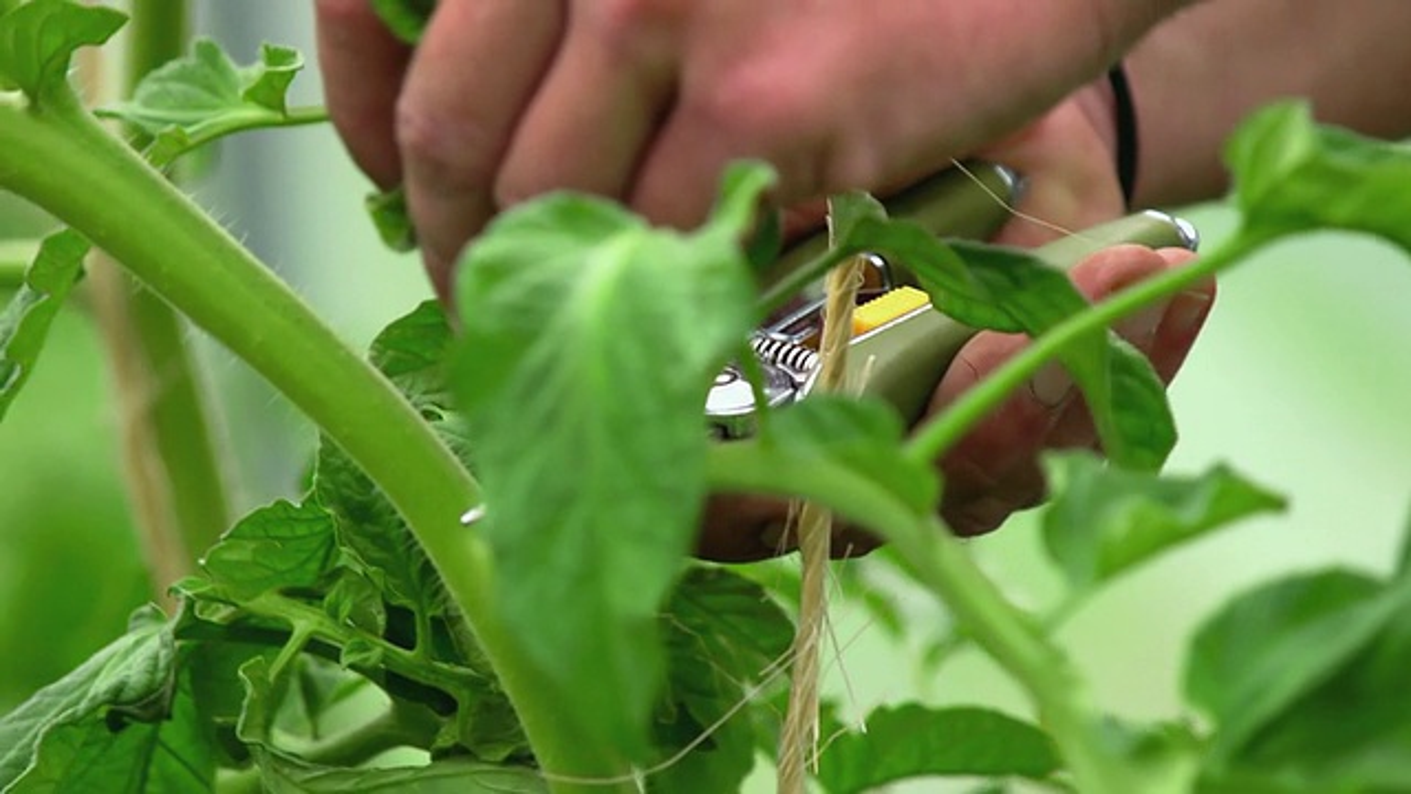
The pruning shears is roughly 5 cm across.
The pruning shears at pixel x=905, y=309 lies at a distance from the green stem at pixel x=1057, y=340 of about 24 cm.
